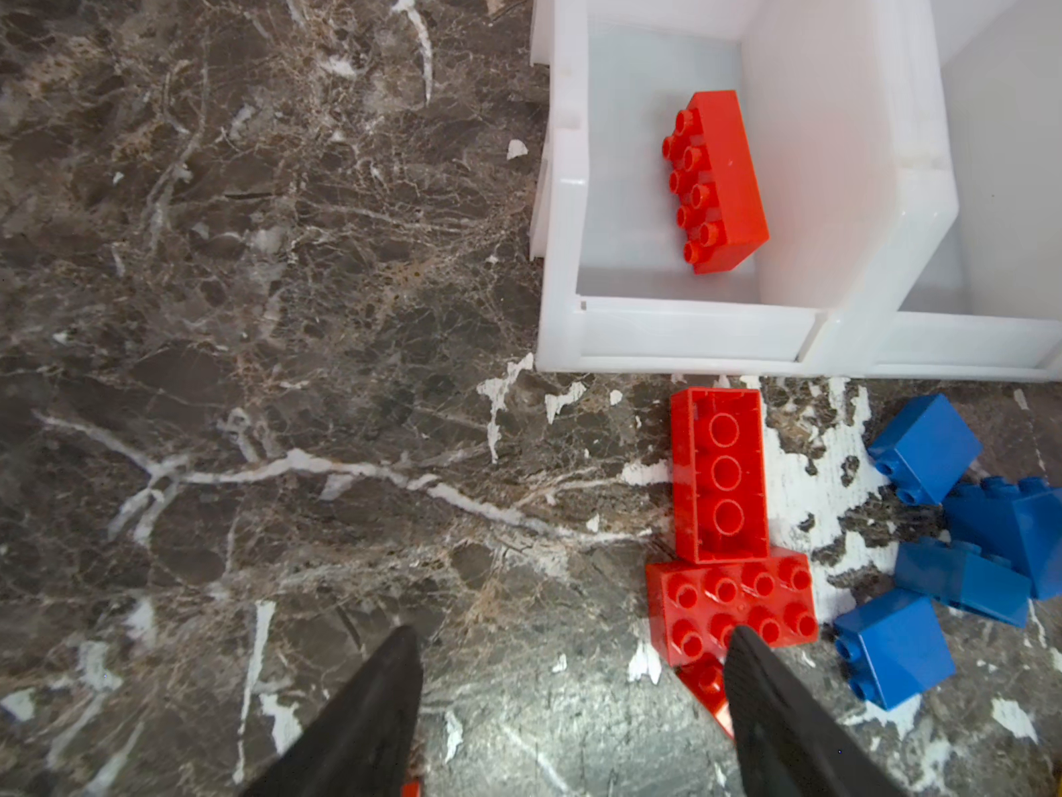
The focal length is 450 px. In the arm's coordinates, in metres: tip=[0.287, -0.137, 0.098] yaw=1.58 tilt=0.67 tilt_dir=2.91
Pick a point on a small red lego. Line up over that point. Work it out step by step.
Small red lego: at (704, 600)
Going straight down, the gripper lands at: (524, 571)
Gap right in the picture ≈ 0.068 m
Gap up in the picture ≈ -0.010 m
Picture right, in the arm's axes = (cos(yaw), sin(yaw)) = (cos(1.58), sin(1.58)) = (-0.009, 1.000)
Picture up, in the arm's axes = (-sin(yaw), cos(yaw)) = (-1.000, -0.009)
Move = gap right * picture right + gap up * picture up = 0.068 * (-0.009, 1.000) + (-0.010) * (-1.000, -0.009) = (0.009, 0.068) m
Target = tip + move = (0.287, -0.137) + (0.009, 0.068) = (0.296, -0.069) m
Length of the move = sqrt(0.009^2 + 0.068^2) = 0.069 m
Lined up already (within 0.02 m)? 0.069 >= 0.02, so no
